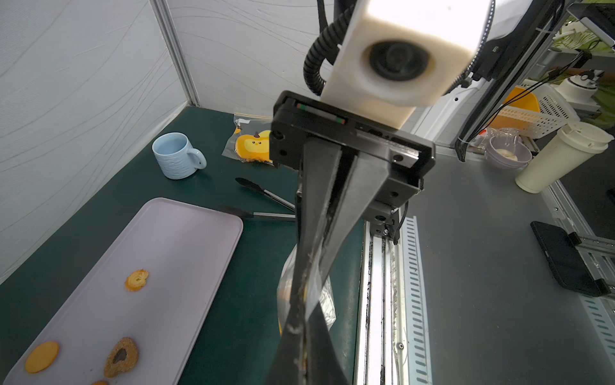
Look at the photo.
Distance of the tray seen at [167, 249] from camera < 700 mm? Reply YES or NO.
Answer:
YES
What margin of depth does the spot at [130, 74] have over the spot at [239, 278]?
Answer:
Around 170 mm deeper.
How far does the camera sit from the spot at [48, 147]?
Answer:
Somewhere near 479 mm.
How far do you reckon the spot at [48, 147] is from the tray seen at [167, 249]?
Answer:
336 mm or so.
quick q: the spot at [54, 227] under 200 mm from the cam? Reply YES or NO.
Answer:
NO
